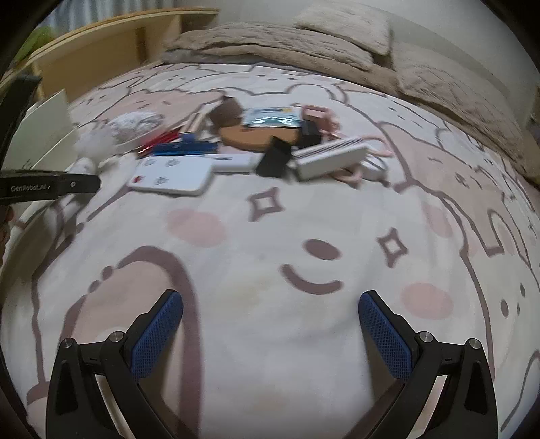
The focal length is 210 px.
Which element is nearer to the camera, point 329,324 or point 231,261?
point 329,324

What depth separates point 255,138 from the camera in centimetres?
20.0

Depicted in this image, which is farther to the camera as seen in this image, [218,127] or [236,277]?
[218,127]

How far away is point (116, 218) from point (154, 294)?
83 millimetres

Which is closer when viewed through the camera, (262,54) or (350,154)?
(350,154)

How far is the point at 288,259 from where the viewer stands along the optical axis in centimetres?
12.4

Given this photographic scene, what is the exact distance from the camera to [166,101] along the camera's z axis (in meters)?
0.326

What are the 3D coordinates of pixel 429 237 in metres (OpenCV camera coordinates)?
(0.134, 0.005, 0.142)

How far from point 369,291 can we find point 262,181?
116 mm

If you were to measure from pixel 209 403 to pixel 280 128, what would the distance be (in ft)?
0.826

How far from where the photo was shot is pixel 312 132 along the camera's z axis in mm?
183

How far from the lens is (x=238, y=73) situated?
0.448 metres

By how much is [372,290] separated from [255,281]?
66mm

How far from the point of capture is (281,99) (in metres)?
0.312

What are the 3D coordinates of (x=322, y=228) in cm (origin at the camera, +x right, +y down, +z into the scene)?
(3.4, -0.3, 14.0)

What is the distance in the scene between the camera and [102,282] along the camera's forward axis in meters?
0.102

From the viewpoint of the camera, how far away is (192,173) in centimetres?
15.8
